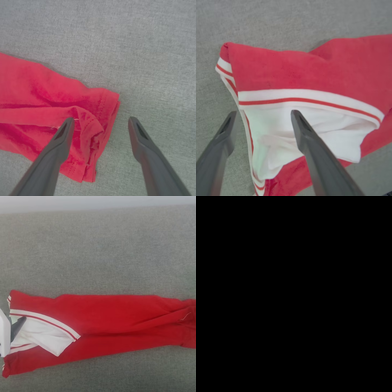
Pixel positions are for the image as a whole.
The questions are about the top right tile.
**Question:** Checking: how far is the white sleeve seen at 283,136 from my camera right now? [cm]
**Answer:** about 13.6 centimeters

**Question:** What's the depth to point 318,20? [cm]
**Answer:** about 17.2 centimeters

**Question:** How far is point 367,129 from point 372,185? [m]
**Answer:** about 0.107 meters

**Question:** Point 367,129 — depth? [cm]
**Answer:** about 16.9 centimeters

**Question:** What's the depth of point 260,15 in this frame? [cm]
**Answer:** about 14.4 centimeters

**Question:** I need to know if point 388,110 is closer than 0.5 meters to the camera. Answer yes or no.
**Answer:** yes

